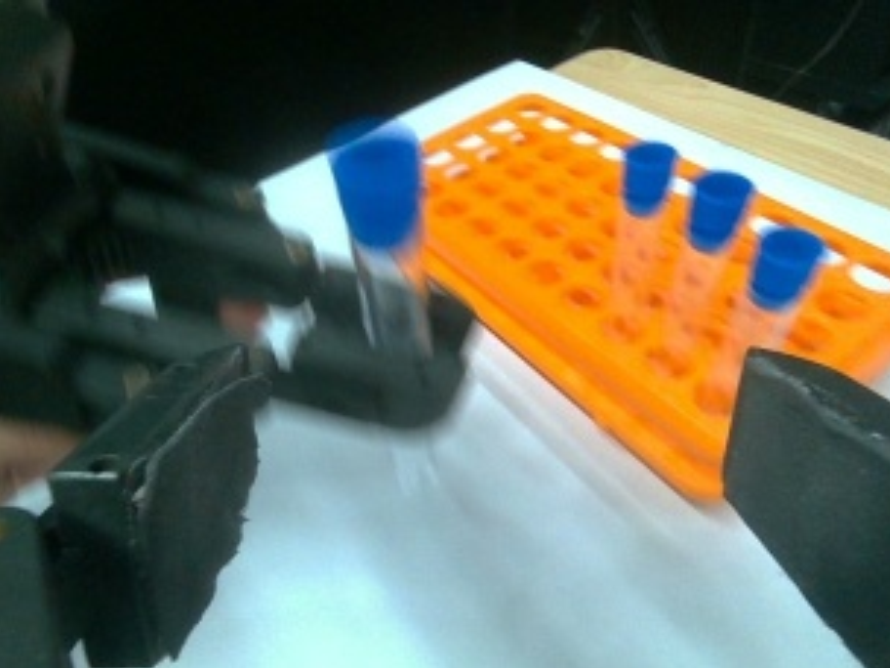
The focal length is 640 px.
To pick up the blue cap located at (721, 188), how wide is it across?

14 millimetres

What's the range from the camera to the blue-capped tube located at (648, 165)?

189 millimetres

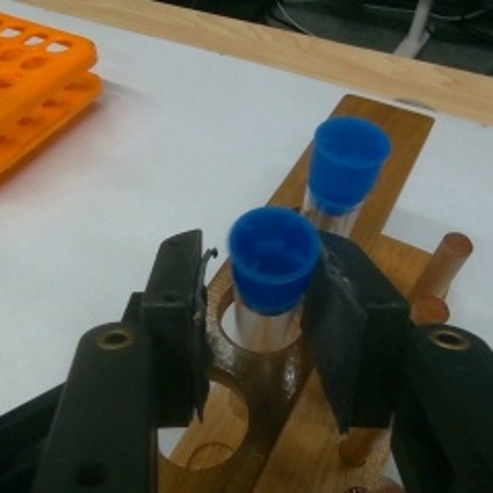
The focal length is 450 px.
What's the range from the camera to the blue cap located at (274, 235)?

79 millimetres

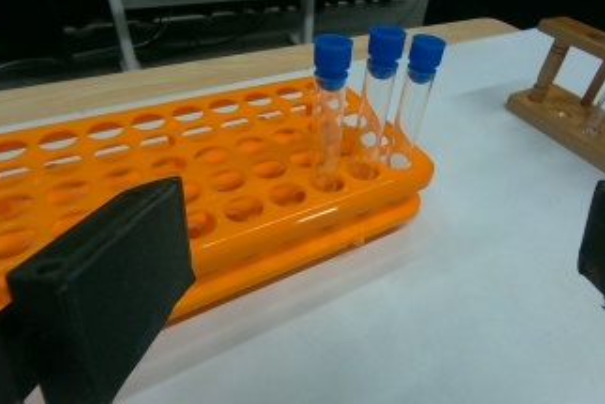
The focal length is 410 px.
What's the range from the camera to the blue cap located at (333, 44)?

165 millimetres

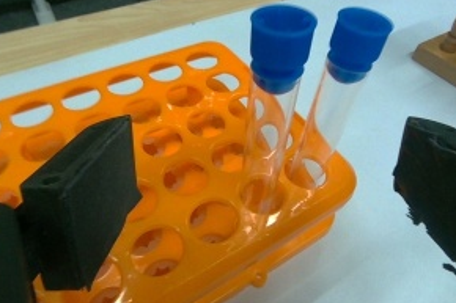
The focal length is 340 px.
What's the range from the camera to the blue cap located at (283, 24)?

87 millimetres

